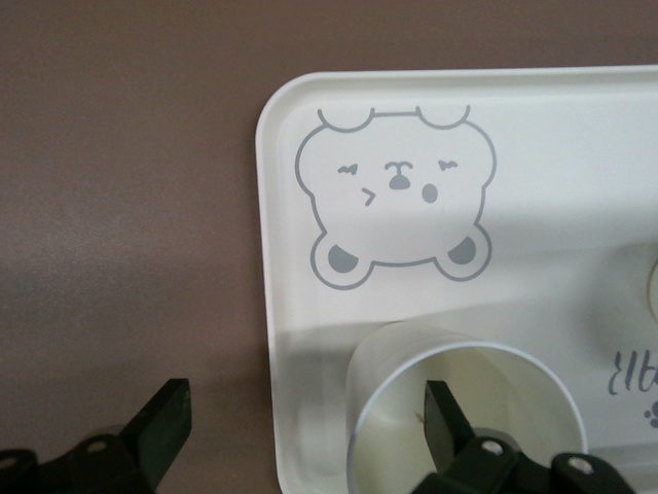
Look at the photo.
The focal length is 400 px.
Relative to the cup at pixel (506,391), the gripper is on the left.
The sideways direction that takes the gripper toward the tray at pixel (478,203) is right.
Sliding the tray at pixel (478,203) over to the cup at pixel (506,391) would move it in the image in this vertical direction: down.
